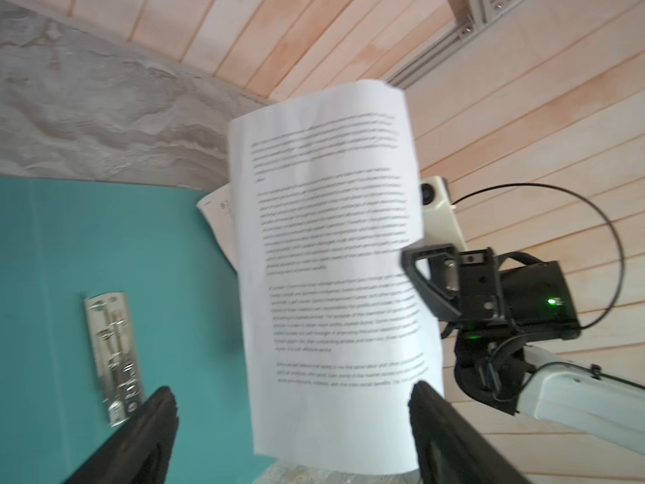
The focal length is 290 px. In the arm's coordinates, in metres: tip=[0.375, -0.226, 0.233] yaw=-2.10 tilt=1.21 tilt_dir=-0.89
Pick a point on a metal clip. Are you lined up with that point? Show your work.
Metal clip: pixel (106, 308)
Spot straight below the gripper: (95, 428)
Offset right in the picture ≈ -0.020 m, after correcting for the viewing angle (in raw pixels, the point is right of the landing spot)
Offset up in the picture ≈ 0.084 m
Picture right, in the arm's axes = (cos(yaw), sin(yaw)) = (cos(-2.10), sin(-2.10)) = (-0.505, -0.863)
Picture up, in the arm's axes = (-sin(yaw), cos(yaw)) = (0.863, -0.505)
Move = offset right · picture right + offset up · picture up = -0.020 · (-0.505, -0.863) + 0.084 · (0.863, -0.505) = (0.083, -0.025) m
Target = tip + move = (0.375, -0.226) + (0.083, -0.025) = (0.458, -0.251) m
Length of the move = √(0.083² + (-0.025)²) = 0.087 m
Lined up (within 0.02 m)? 0.087 ≥ 0.02, so no
